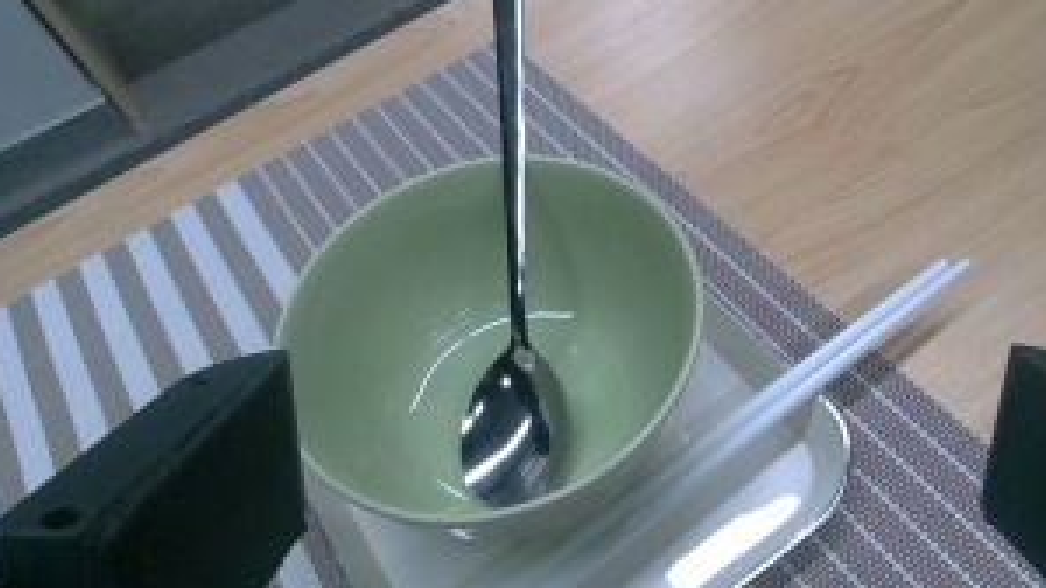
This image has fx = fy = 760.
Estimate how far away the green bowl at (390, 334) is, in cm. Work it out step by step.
Actual size ≈ 12.0 cm
Edge pixels: (400, 516), (575, 166)
Size in the image = √((575 − 400)² + (516 − 166)²) = 391 px
Distance = focal length × actual size / size in the image = 760 × 12.0 / 391 = 23.3 cm
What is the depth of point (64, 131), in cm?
132.6
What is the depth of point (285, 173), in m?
0.36
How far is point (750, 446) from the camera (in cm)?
24.7
